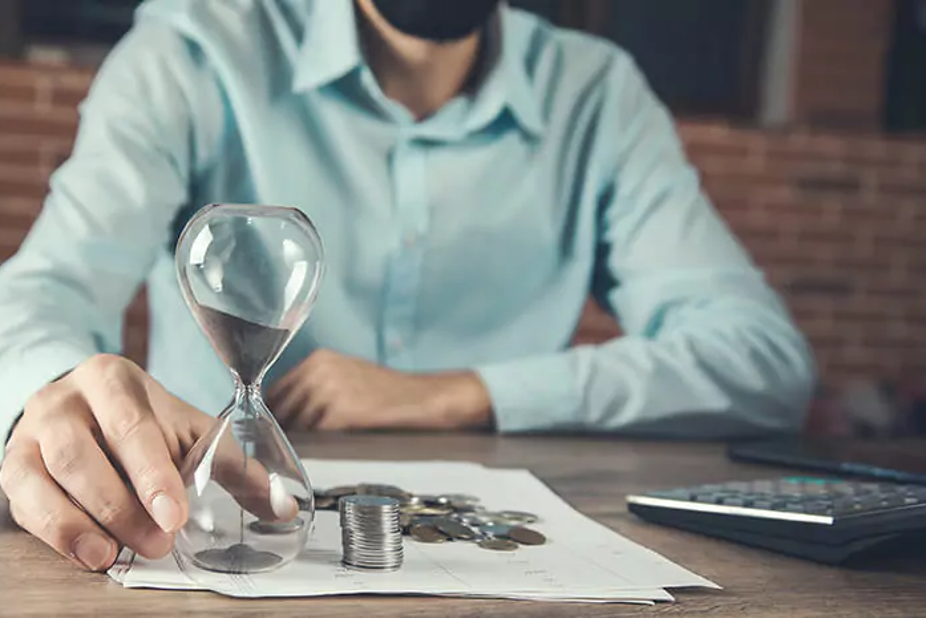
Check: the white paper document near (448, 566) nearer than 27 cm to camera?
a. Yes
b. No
b
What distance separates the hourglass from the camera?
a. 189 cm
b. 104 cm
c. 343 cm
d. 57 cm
d
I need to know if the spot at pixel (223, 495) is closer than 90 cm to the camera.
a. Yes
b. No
a
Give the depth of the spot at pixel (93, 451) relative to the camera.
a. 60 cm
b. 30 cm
a
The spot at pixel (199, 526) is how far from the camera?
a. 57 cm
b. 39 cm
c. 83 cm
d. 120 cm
a
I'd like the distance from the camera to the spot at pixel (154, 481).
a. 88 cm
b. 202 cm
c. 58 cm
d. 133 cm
c
